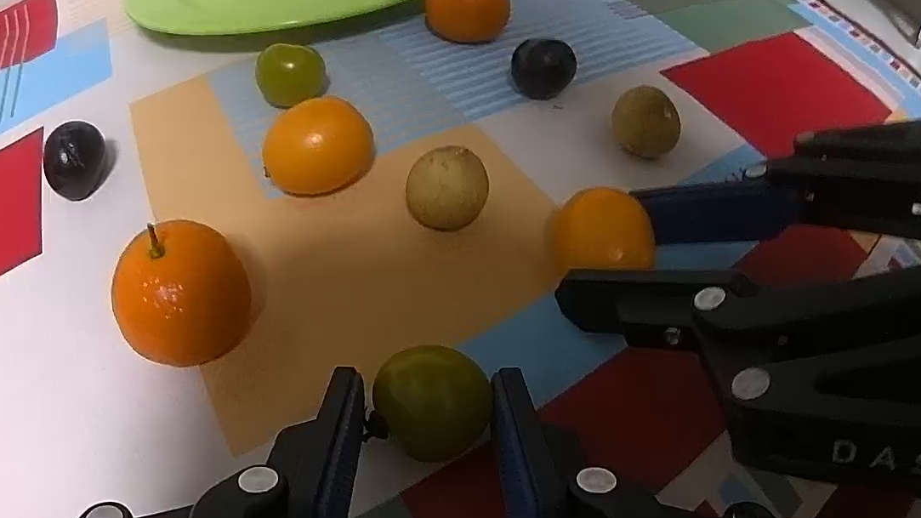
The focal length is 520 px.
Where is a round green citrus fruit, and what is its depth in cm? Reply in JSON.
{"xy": [433, 402], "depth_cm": 10.7}
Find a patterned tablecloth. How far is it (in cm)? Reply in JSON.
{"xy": [8, 422], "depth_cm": 11.8}
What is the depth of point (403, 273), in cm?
15.8
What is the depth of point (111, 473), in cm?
11.4
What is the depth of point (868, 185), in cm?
10.1
